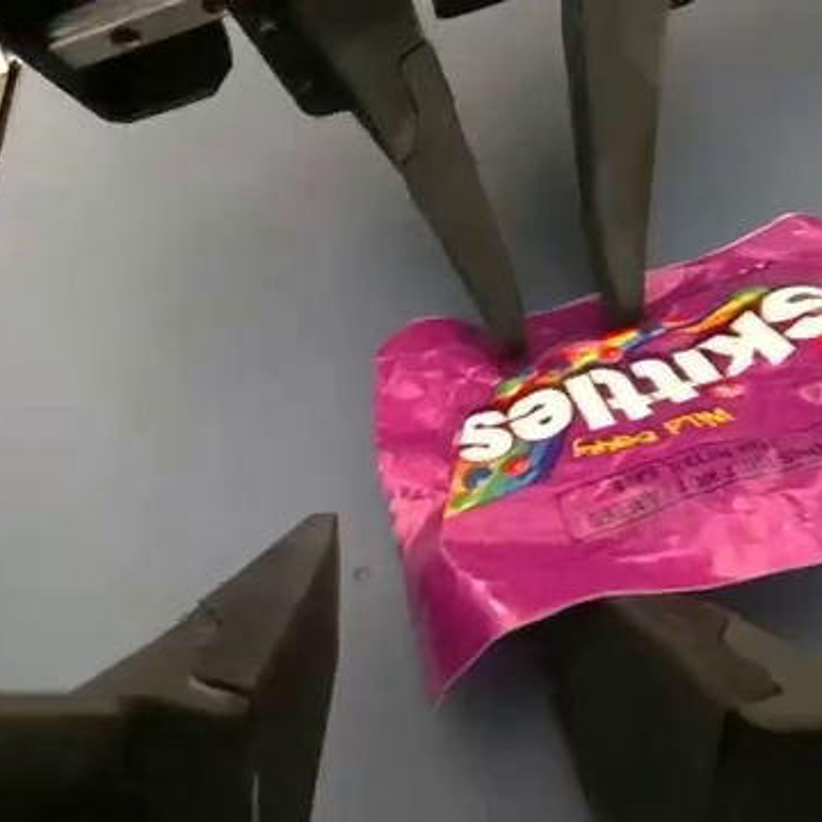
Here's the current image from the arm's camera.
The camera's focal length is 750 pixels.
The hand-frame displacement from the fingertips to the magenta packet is 3.0cm right, 2.1cm up and 1.4cm back.
